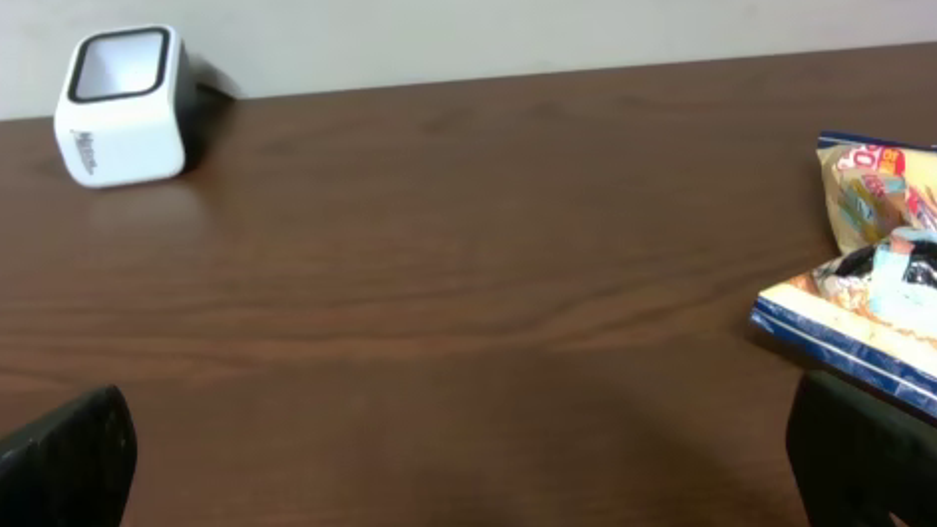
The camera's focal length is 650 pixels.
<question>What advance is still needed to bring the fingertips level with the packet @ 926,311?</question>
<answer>0.142 meters</answer>
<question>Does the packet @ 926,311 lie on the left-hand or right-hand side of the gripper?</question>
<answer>Right</answer>
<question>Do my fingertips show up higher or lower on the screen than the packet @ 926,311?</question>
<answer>Lower</answer>
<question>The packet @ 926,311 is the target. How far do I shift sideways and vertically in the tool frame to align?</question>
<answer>0.187 meters to the right; 0.071 meters down</answer>
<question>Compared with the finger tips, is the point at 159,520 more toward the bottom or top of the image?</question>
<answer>Bottom</answer>
